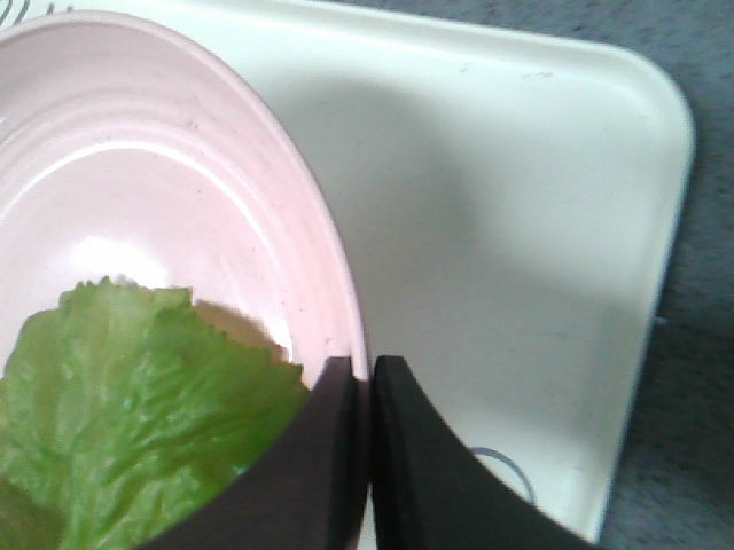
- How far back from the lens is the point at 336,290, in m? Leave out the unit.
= 0.130
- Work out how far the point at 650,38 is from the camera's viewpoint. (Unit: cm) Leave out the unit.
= 21.4
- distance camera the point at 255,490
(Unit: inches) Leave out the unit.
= 2.7
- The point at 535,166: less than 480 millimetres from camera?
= yep
